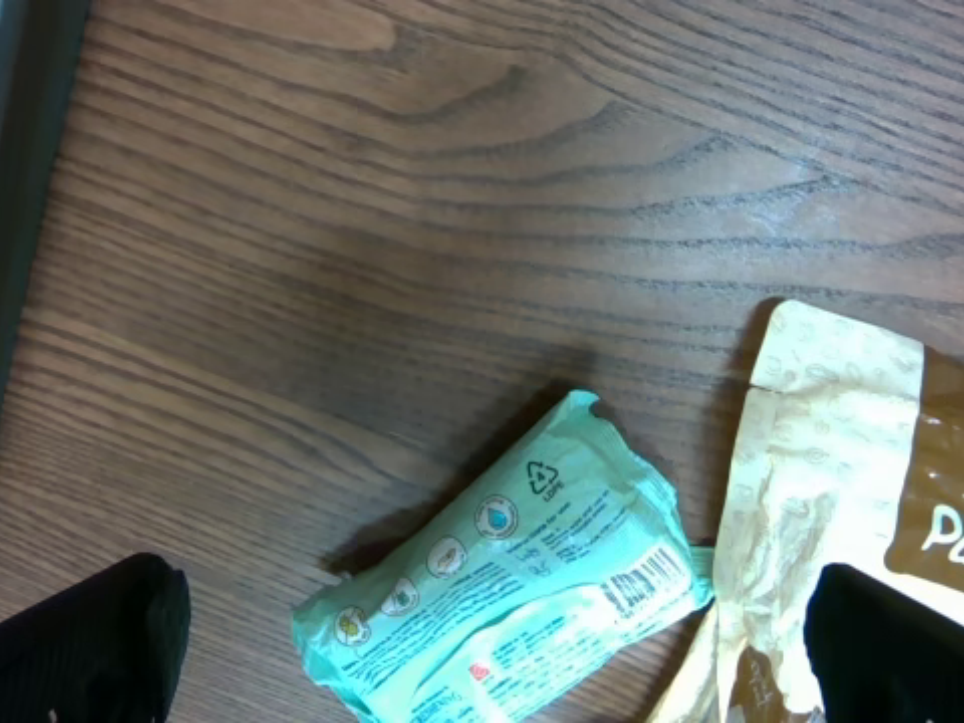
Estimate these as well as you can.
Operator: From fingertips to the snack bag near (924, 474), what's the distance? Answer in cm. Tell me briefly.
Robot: roughly 13.9 centimetres
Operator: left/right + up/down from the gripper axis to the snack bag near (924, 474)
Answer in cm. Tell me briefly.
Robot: Move the gripper 11.6 centimetres right and 3.0 centimetres down.
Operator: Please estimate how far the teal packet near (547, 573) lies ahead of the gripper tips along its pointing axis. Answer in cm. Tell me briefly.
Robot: 7.5 centimetres ahead.
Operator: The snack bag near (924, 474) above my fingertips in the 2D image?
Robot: Yes.
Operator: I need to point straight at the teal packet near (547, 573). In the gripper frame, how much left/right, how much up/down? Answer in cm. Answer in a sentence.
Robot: It's 1.8 centimetres right and 6.8 centimetres down in the gripper's frame.
